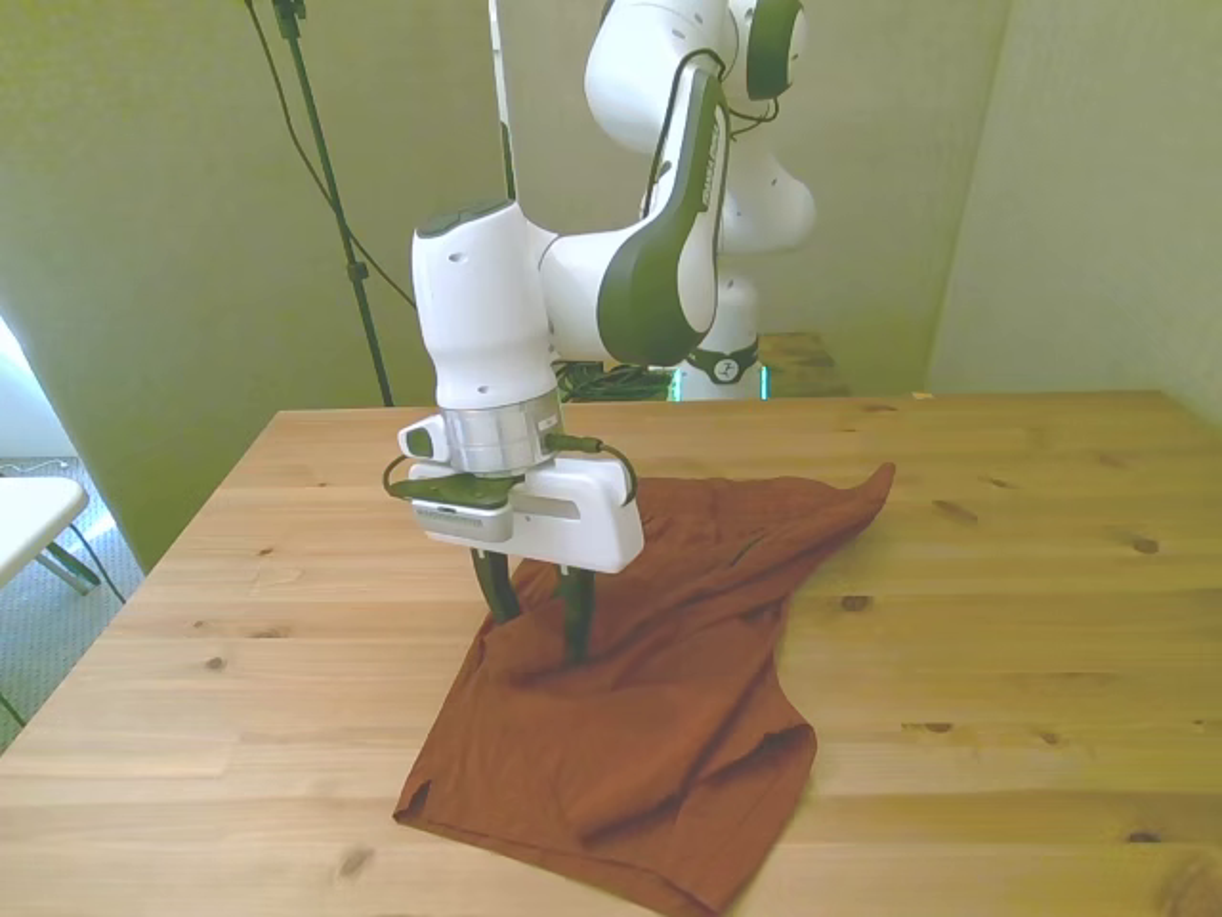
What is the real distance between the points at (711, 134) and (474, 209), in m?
0.199
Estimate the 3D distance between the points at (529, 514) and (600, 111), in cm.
35.5
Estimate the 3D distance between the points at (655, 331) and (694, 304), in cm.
3.2
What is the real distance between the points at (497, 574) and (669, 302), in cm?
26.2
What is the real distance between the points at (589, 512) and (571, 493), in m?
0.018
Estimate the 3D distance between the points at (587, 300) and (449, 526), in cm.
21.5
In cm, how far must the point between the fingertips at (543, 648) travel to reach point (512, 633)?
3.2
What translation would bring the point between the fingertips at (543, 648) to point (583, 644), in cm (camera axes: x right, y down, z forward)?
3.4, -0.9, -2.4
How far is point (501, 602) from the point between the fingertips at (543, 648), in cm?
5.2
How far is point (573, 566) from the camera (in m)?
0.554
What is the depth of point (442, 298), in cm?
48.8
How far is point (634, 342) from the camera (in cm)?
51.8
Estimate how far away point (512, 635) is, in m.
0.638
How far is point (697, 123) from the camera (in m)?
0.563
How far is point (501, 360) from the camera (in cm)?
50.1
